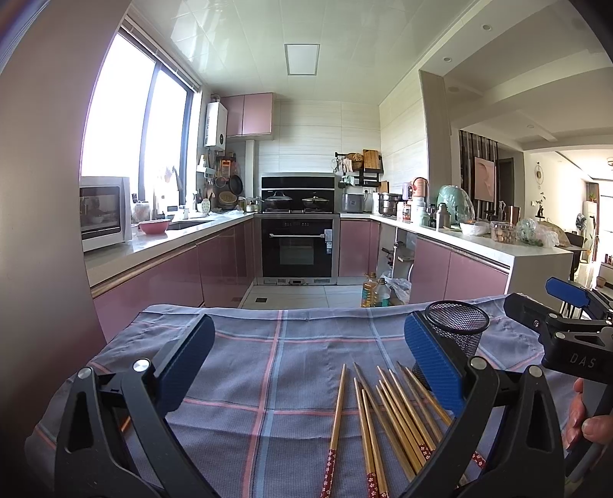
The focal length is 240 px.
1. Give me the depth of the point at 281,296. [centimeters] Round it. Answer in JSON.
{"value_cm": 228}
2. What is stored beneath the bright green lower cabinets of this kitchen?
The lower cabinets are not bright green; they are a purplish pink.
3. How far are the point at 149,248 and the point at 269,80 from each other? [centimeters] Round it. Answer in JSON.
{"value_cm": 231}
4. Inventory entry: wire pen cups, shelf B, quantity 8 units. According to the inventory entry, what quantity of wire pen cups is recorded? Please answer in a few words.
8 units
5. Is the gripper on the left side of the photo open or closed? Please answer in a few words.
It is open.
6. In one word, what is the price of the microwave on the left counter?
Unknown
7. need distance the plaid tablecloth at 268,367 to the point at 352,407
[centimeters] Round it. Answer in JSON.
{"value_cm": 12}
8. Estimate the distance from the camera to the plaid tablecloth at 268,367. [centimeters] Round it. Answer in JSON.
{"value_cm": 29}
